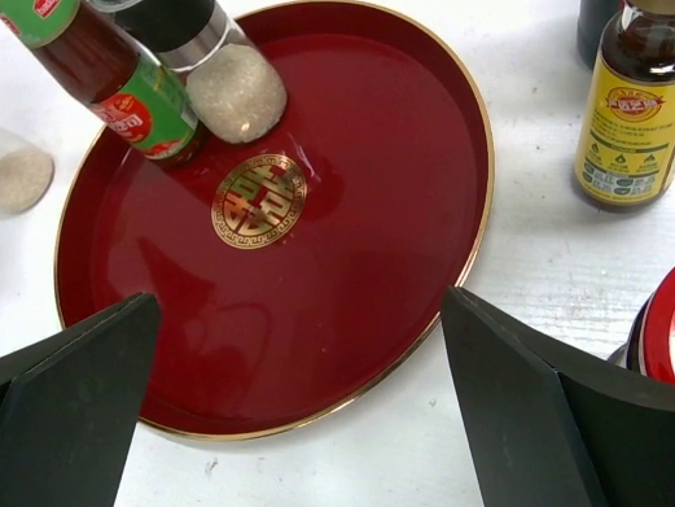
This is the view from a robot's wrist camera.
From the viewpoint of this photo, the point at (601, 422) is 7 cm away.
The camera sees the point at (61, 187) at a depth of 41 cm.
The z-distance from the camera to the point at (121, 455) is 12 cm.
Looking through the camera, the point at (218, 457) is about 28 cm away.
